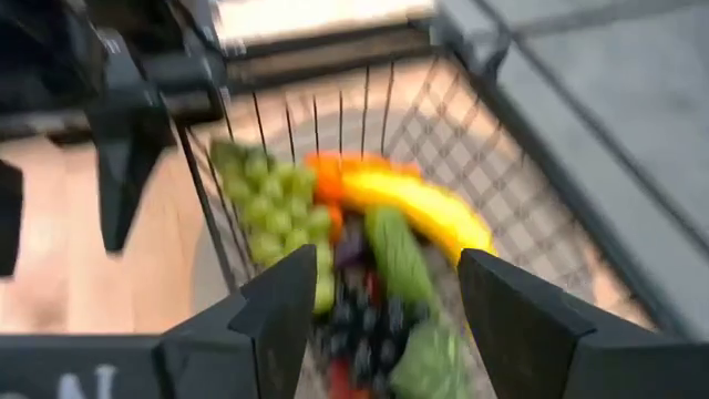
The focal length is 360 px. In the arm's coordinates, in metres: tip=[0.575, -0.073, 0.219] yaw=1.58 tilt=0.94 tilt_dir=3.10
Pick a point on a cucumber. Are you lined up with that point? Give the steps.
Cucumber: pixel (394, 249)
Going straight down, the gripper lands at: (354, 355)
Offset right in the image ≈ 0.030 m
Offset up in the image ≈ 0.074 m
Image right, in the arm's axes = (cos(yaw), sin(yaw)) = (cos(1.58), sin(1.58)) = (-0.009, 1.000)
Image up, in the arm's axes = (-sin(yaw), cos(yaw)) = (-1.000, -0.009)
Move = offset right × image right + offset up × image up = 0.030 × (-0.009, 1.000) + 0.074 × (-1.000, -0.009) = (-0.074, 0.029) m
Goal = tip + move = (0.575, -0.073) + (-0.074, 0.029) = (0.501, -0.044) m
Distance to move = √((-0.074)² + 0.029²) = 0.079 m
Lined up (within 0.02 m)? 0.079 ≥ 0.02, so no
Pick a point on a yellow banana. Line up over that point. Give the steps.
Yellow banana: pixel (421, 205)
Going straight down, the gripper lands at: (354, 355)
Offset right in the image ≈ 0.054 m
Offset up in the image ≈ 0.117 m
Image right, in the arm's axes = (cos(yaw), sin(yaw)) = (cos(1.58), sin(1.58)) = (-0.009, 1.000)
Image up, in the arm's axes = (-sin(yaw), cos(yaw)) = (-1.000, -0.009)
Move = offset right × image right + offset up × image up = 0.054 × (-0.009, 1.000) + 0.117 × (-1.000, -0.009) = (-0.117, 0.053) m
Goal = tip + move = (0.575, -0.073) + (-0.117, 0.053) = (0.458, -0.020) m
Distance to move = √((-0.117)² + 0.053²) = 0.128 m
Lined up before the move (within 0.02 m)? 0.128 ≥ 0.02, so no
